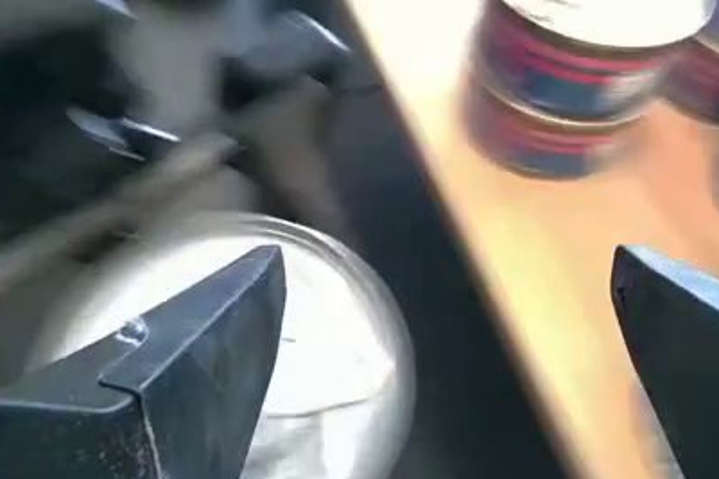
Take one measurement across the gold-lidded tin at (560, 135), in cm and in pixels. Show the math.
Actual span ≈ 7.2 cm
Edge pixels: (466, 106), (618, 154)
Span in pixels = √((618 - 466)² + (154 - 106)²) = 159 px
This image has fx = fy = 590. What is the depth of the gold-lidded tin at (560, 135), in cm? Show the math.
Distance = focal length · actual span / span in pixels = 590 · 7.2 / 159 = 26.7 cm
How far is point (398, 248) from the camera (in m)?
0.409
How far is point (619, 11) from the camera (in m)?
0.212
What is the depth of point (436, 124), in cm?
28.3
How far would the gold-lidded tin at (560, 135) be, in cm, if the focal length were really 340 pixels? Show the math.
Distance = focal length · actual span / span in pixels = 340 · 7.2 / 159 = 15.4 cm
